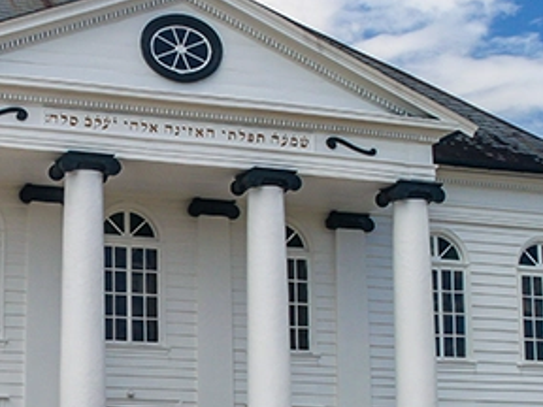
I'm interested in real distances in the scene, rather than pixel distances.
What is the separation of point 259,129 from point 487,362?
6.61 meters

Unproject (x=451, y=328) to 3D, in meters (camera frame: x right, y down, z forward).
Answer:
(3.13, 2.21, 26.43)

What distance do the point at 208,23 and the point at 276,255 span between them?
375 cm

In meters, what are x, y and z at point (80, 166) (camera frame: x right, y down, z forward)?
(-2.79, -0.55, 21.37)

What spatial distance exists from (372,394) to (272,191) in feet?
14.9

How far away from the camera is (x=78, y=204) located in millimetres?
21253

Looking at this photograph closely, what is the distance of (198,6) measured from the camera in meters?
22.9

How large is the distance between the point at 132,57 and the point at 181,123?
4.10 ft

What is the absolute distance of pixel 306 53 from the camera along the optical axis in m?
23.4

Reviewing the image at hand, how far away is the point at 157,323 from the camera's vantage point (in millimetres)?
24001

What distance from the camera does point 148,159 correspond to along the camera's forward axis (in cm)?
2203

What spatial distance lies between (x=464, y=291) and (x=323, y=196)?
11.5 ft

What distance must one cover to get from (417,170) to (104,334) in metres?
5.73

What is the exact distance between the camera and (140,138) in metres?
22.1

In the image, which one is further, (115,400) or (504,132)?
(504,132)

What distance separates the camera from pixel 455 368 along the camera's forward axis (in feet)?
85.9

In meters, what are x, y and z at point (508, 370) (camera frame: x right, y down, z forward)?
(4.14, 2.96, 26.67)

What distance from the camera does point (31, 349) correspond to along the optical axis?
901 inches

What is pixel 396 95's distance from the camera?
23.9 m

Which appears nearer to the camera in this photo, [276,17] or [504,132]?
[276,17]
